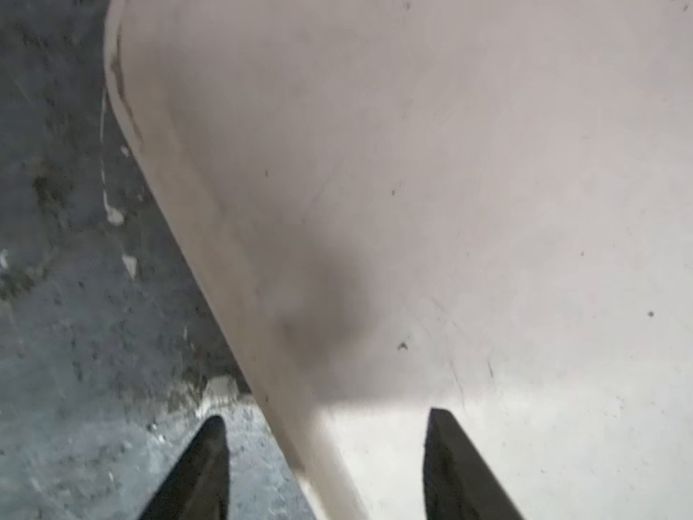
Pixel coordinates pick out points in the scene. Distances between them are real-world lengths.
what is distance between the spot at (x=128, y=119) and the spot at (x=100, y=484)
89 mm
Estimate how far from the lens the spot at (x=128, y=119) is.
109 mm
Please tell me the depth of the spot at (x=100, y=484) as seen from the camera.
133 mm
